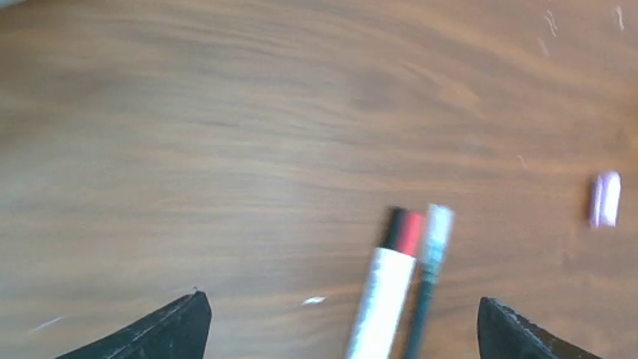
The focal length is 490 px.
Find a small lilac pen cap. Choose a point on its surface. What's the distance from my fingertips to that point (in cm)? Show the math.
Where the fingertips would meet: at (340, 308), depth ≈ 14.8 cm
Small lilac pen cap: at (608, 183), depth ≈ 43.3 cm
Forward = object depth - fingertip depth = 43.3 - 14.8 = 28.5 cm
Right of the fingertips ≈ 22.0 cm
Down from the fingertips ≈ -6.2 cm
Total distance = √(forward² + right² + down²) = √(28.5² + 22.0² + (-6.2)²) = 36.5 cm
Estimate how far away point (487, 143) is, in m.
0.386
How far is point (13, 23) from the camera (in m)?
0.240
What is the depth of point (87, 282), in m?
0.262
